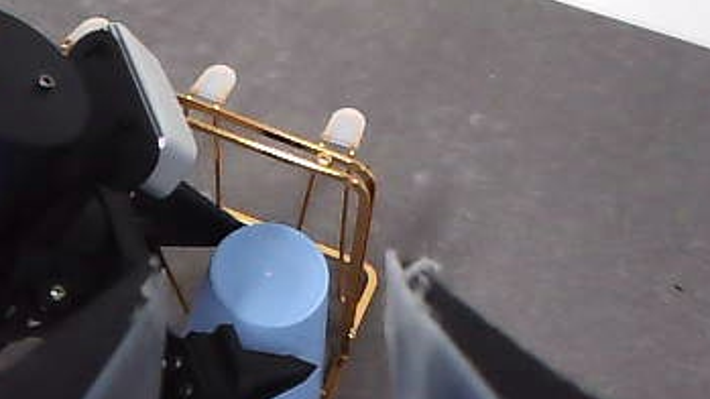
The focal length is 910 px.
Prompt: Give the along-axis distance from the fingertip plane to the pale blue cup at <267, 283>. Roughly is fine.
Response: approximately 200 millimetres

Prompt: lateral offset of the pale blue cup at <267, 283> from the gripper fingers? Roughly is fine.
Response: left: 9 millimetres

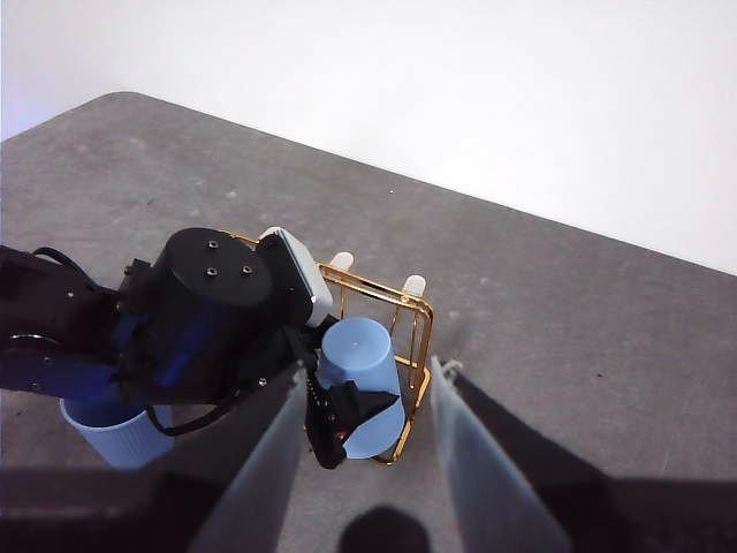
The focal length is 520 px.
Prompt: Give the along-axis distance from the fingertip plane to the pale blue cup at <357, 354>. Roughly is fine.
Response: approximately 156 millimetres

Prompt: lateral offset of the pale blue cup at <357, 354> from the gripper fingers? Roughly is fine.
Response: left: 11 millimetres

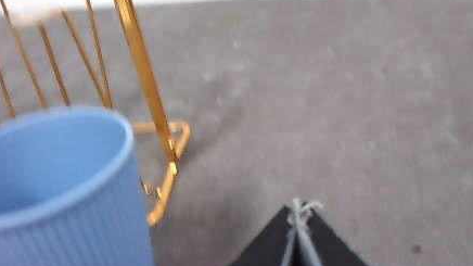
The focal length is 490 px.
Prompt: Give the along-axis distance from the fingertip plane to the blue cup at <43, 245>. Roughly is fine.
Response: approximately 42 millimetres

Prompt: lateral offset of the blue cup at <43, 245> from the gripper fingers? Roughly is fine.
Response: left: 97 millimetres

